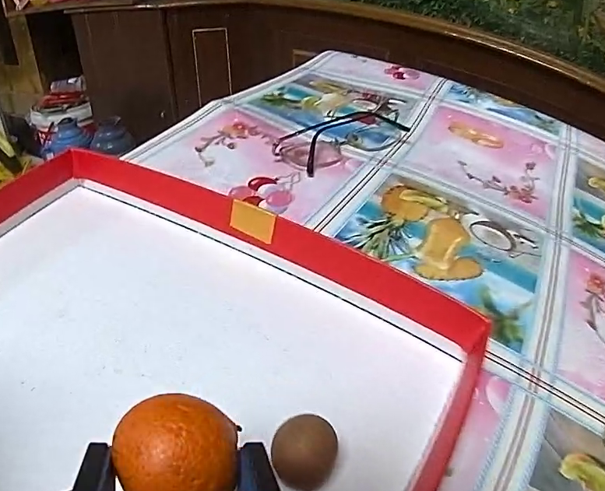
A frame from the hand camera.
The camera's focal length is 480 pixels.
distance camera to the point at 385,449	6.6 inches.
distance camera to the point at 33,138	72.7 inches.
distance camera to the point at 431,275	10.3 inches.
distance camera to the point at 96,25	52.1 inches.
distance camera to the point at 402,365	7.9 inches.
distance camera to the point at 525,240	11.9 inches.
